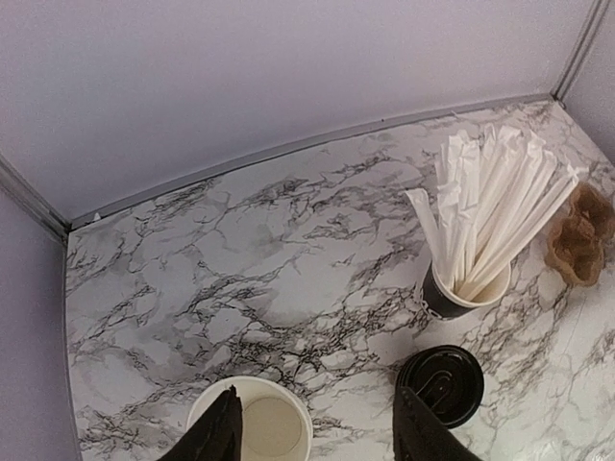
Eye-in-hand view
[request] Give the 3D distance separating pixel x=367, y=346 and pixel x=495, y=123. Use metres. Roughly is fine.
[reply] roughly 0.50 metres
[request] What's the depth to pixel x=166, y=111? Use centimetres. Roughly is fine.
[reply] roughly 42 centimetres
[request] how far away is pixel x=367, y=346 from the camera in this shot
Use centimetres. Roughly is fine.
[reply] roughly 37 centimetres
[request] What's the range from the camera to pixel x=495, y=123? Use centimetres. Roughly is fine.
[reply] roughly 56 centimetres
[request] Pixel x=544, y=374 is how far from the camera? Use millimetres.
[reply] roughly 329 millimetres
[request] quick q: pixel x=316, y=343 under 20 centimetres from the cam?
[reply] no
